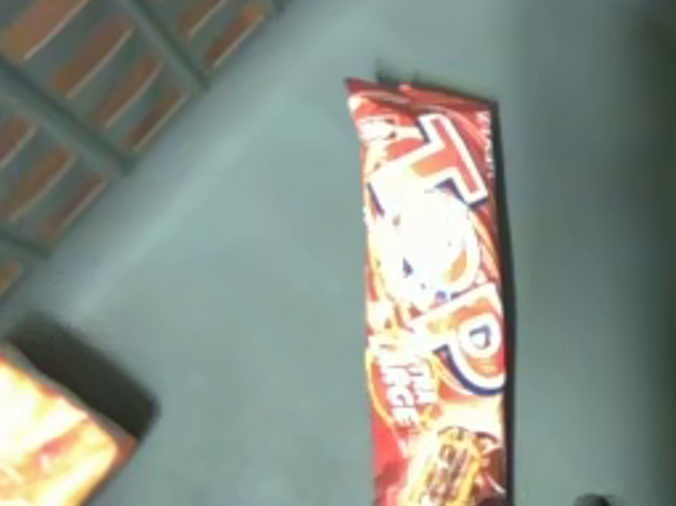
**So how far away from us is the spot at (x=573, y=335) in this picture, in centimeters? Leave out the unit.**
26.8

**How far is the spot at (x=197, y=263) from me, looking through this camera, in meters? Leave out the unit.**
0.279

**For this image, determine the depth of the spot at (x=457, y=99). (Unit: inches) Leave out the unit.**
10.9

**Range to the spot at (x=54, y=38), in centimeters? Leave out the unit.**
20.0

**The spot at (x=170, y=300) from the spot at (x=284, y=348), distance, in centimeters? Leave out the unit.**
3.7

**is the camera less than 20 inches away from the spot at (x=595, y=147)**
Yes

